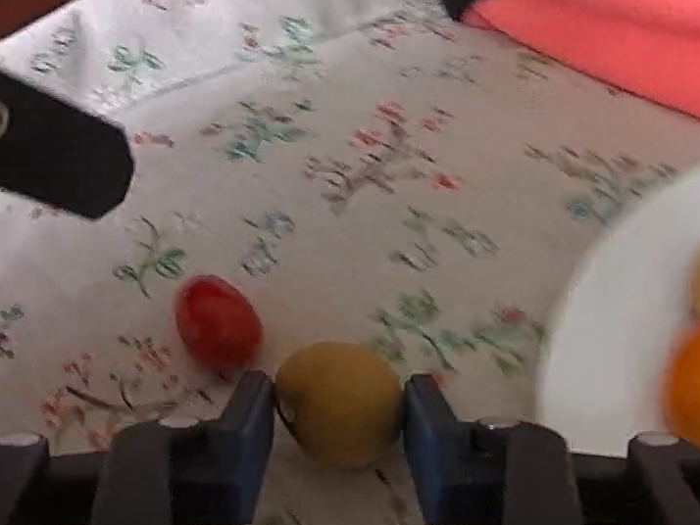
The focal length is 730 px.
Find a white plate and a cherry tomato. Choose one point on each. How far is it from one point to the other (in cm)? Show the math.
White plate: at (619, 322), depth ≈ 17.3 cm
Cherry tomato: at (216, 318), depth ≈ 18.7 cm
Gap in the image plane ≈ 10.2 cm
Depth gap = 18.7 − 17.3 = 1.4 cm
Straight-line distance = √(gap in the image plane² + depth gap²) = √(10.2² + 1.4²) = 10.3 cm
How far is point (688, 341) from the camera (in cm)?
15.1
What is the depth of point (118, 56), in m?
0.30
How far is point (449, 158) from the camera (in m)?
0.24
